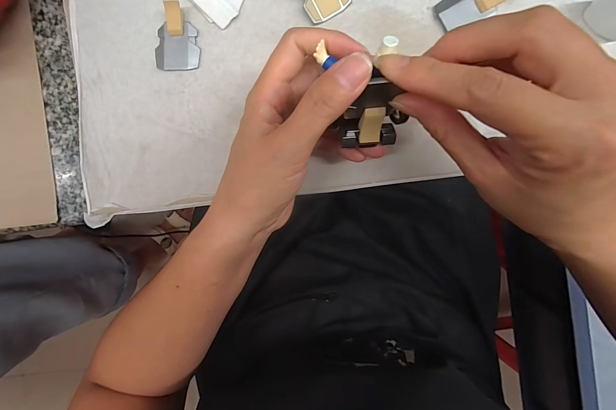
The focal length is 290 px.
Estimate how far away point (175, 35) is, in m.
0.22
